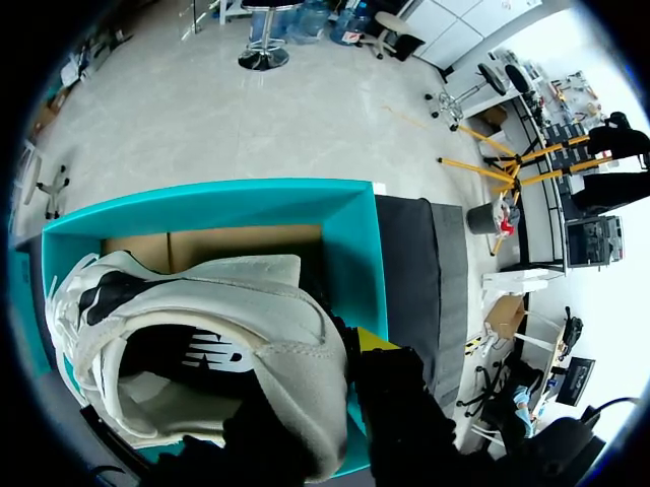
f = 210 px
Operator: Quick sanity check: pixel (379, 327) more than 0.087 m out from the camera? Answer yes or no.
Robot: Yes.
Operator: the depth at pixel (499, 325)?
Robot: About 1.384 m.
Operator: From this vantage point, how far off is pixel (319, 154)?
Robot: About 1.119 m.
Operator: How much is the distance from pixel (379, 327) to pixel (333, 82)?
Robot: About 1.644 m.
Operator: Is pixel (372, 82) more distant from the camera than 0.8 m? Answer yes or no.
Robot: Yes.
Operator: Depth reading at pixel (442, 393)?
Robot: About 0.358 m.
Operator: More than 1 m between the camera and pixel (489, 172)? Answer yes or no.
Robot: Yes.
